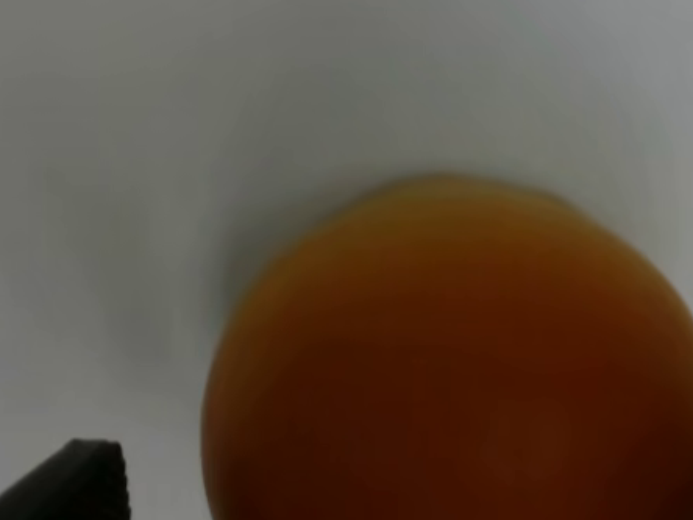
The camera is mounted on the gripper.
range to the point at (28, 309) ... 137mm
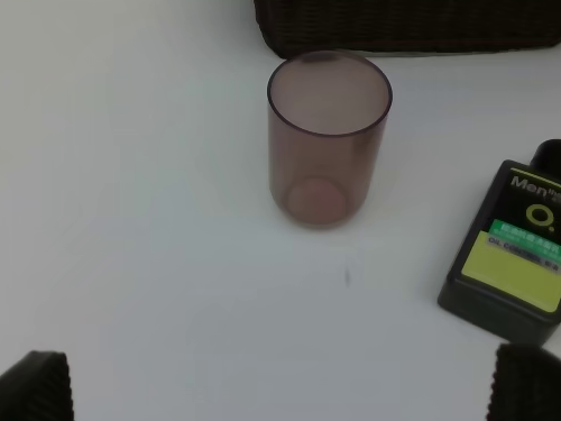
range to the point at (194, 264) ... 434mm
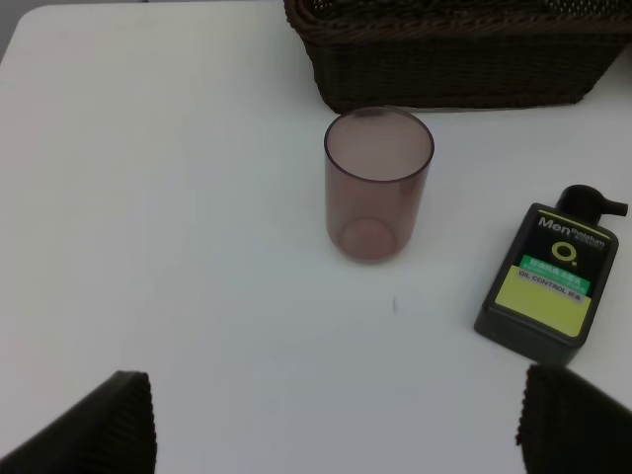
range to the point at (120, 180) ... 506mm
